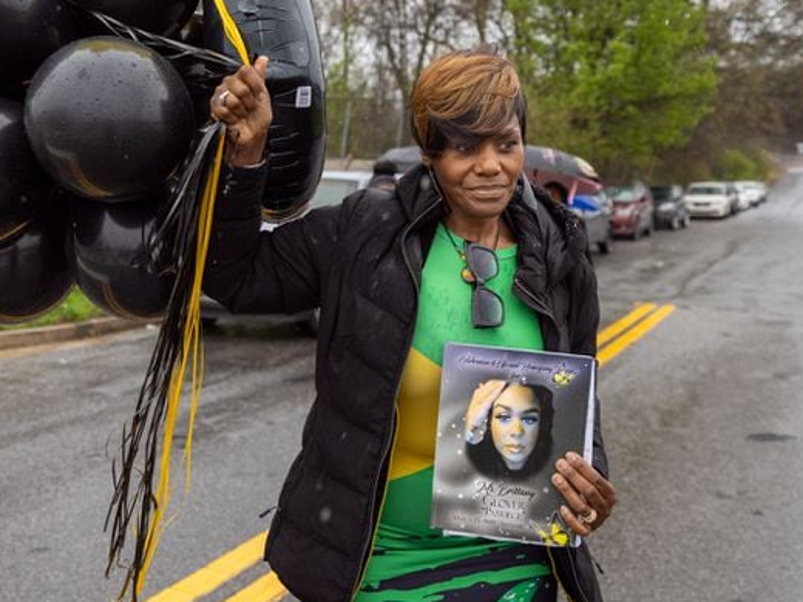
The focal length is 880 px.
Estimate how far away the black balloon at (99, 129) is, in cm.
148.3
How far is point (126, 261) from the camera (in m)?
1.651
